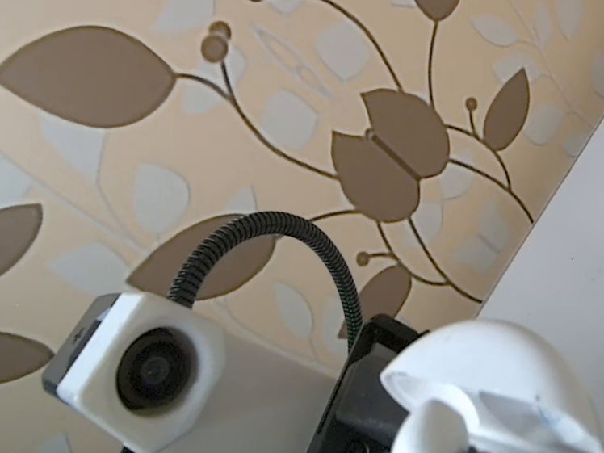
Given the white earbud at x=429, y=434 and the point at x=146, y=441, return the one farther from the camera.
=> the point at x=146, y=441
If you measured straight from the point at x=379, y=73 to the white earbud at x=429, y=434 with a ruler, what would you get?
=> It's about 58.9cm.
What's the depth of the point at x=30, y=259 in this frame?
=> 61.6cm, roughly.
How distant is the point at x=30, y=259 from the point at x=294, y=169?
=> About 26.9cm apart.
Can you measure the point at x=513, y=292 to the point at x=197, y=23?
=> I'd say 44.4cm.
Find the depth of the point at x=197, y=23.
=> About 60.7cm from the camera.
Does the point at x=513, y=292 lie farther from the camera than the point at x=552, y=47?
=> no
